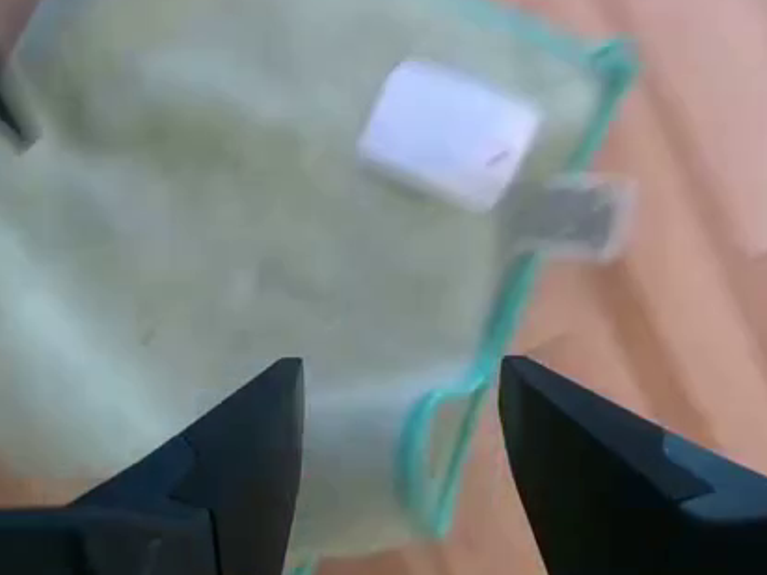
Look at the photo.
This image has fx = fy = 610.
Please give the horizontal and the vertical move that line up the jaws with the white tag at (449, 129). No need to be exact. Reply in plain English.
Jog 24 millimeters right and 31 millimeters up.
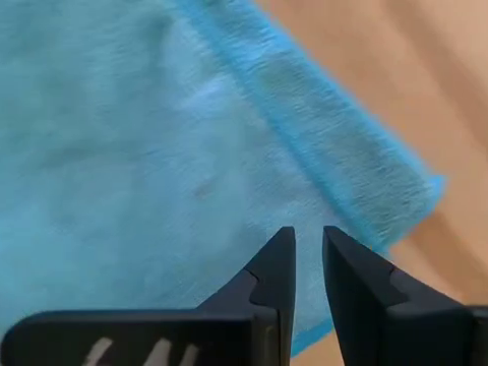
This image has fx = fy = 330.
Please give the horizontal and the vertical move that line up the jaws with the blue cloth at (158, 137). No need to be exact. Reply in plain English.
Jog 54 millimeters left and 29 millimeters up.
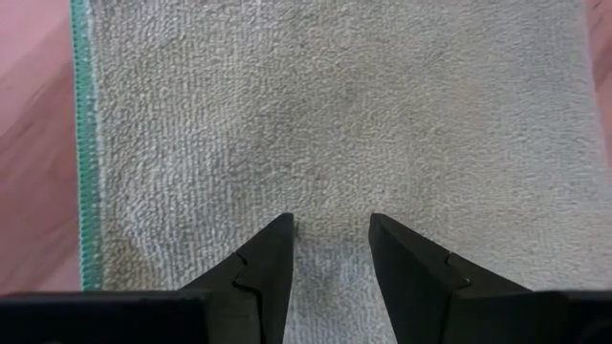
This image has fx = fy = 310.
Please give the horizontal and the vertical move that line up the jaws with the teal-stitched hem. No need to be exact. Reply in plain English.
Jog 84 millimeters left and 1 millimeter down.
